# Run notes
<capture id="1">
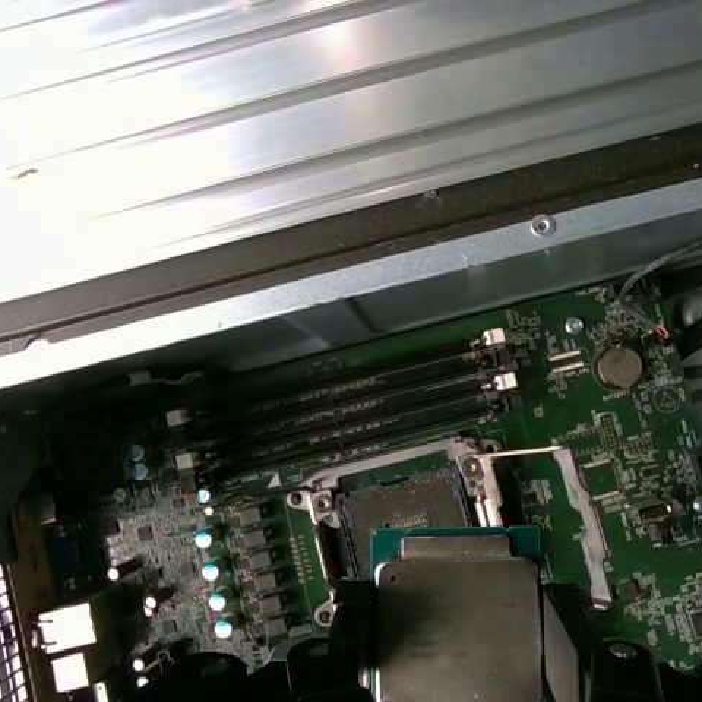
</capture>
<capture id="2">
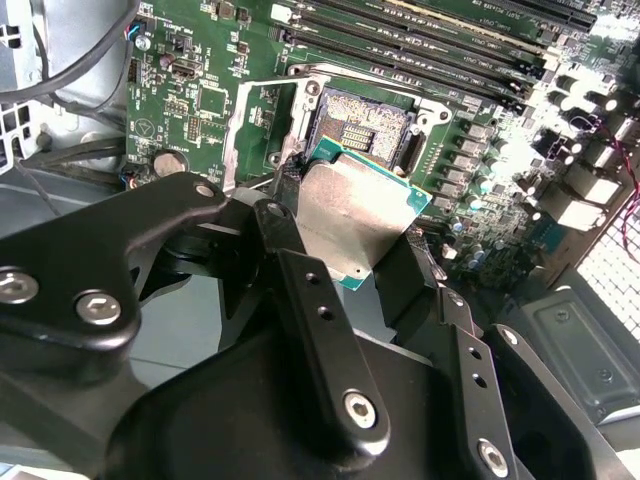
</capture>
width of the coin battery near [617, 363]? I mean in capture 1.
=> 2.3 centimeters
